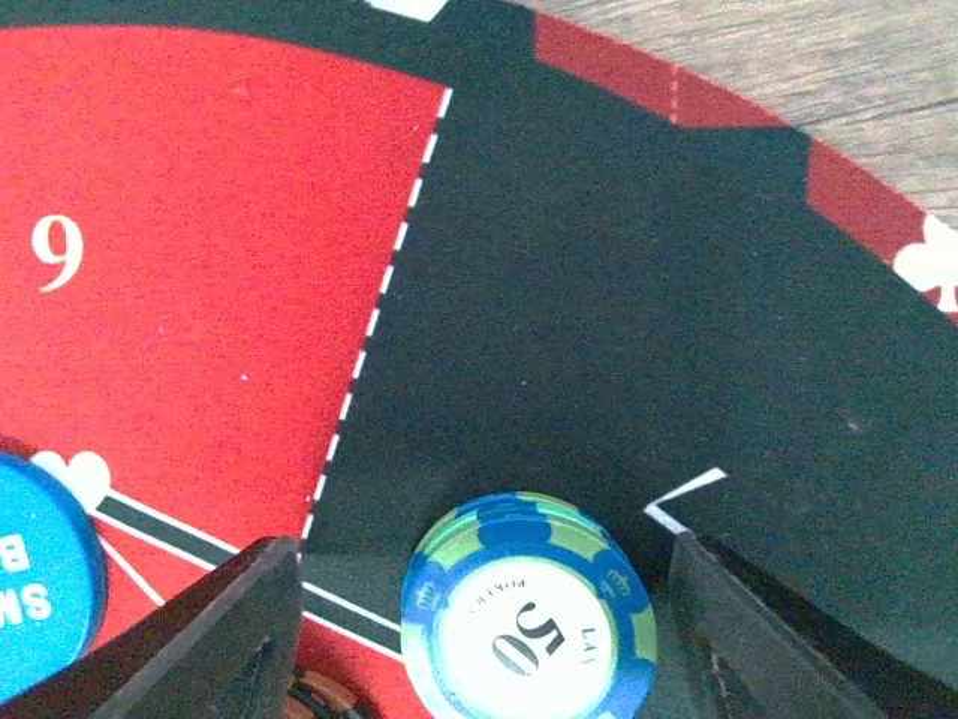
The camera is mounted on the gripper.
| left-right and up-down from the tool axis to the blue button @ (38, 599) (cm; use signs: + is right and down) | -8, 1 |
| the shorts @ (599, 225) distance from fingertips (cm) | Not in this picture |
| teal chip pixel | (527, 614) |
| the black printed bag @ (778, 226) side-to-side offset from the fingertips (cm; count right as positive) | Black printed bag not found |
